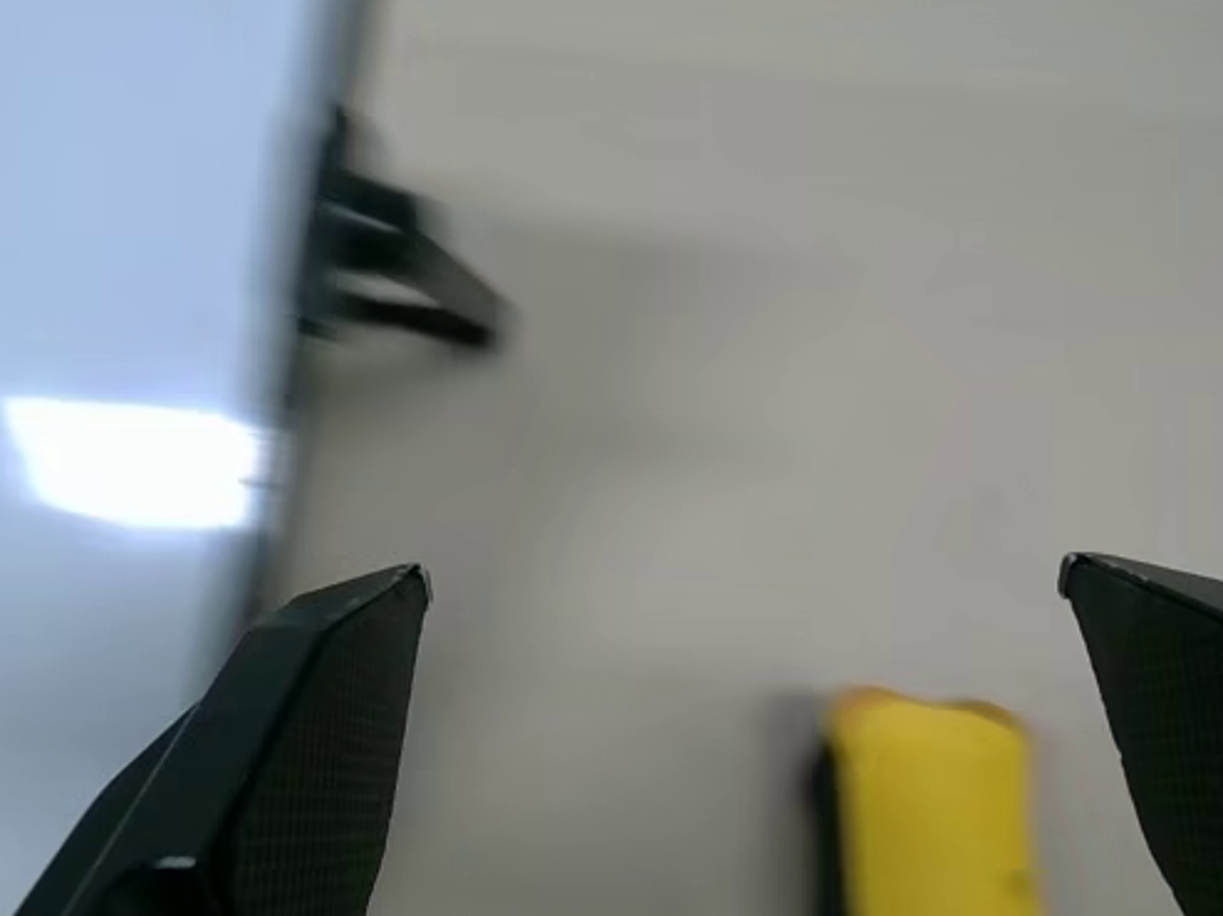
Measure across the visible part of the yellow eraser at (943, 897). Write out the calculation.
Actual size ≈ 4.2 cm
Opposite edges: (813, 897), (1041, 897)
Apparent size = 1041 - 813 = 228 px
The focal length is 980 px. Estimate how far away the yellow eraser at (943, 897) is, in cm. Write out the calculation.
Distance from the camera = focal length · actual size / apparent size = 980 · 4.2 / 228 = 18.1 cm
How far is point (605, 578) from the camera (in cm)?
23.6
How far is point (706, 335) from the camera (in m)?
0.294
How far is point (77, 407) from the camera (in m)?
0.161
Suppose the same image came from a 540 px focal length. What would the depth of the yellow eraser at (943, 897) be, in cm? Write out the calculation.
Distance from the camera = focal length · actual size / apparent size = 540 · 4.2 / 228 = 9.9 cm
